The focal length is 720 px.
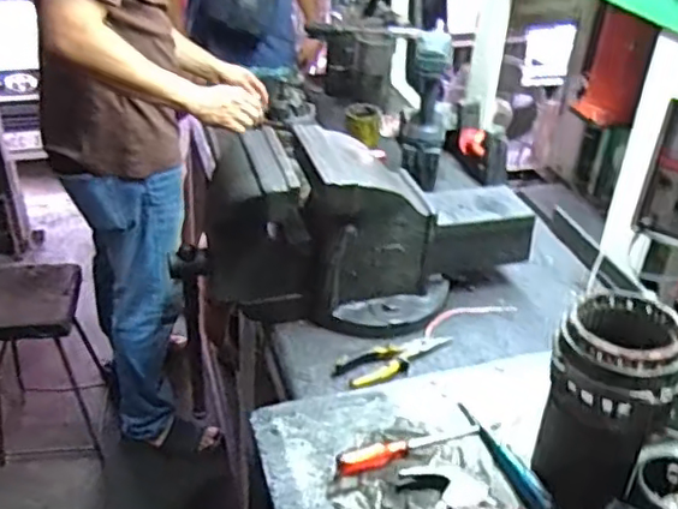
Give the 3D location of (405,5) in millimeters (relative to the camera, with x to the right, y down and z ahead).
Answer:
(171, -640, 1856)

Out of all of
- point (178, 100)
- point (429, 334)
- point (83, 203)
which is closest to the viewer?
point (429, 334)

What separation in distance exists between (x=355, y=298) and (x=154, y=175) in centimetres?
62.2

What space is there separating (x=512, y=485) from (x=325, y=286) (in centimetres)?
40.1

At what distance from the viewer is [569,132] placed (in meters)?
2.002

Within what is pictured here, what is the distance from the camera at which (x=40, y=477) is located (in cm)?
186.5

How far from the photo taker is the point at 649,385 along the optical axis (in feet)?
2.371

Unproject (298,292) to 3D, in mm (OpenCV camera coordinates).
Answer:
(-62, 59, 1118)

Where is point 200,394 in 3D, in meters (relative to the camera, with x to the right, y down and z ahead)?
(-0.378, 0.382, 1.971)

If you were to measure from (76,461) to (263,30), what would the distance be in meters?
1.294

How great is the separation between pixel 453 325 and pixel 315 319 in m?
0.222

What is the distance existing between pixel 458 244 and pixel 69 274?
3.663 ft

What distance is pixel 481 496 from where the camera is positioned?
812 mm

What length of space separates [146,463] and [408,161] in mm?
1064

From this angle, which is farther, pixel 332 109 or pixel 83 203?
pixel 332 109

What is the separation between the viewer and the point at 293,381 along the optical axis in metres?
1.053

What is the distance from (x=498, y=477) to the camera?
86.1 cm

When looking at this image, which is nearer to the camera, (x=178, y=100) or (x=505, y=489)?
(x=505, y=489)

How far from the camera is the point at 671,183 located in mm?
847

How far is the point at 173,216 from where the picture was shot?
163.1 centimetres

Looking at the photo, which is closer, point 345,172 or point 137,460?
point 345,172

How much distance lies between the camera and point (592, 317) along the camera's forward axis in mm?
768

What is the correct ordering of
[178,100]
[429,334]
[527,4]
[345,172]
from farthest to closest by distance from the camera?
1. [527,4]
2. [178,100]
3. [429,334]
4. [345,172]
